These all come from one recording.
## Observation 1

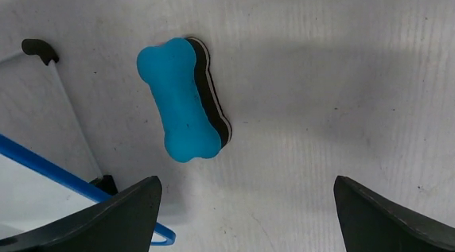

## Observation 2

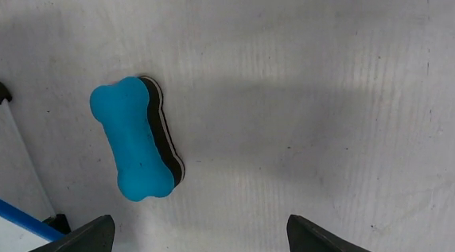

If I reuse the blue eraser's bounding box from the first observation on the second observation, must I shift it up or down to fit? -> down
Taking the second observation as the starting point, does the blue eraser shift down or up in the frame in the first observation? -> up
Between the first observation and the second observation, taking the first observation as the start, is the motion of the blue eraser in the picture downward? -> yes
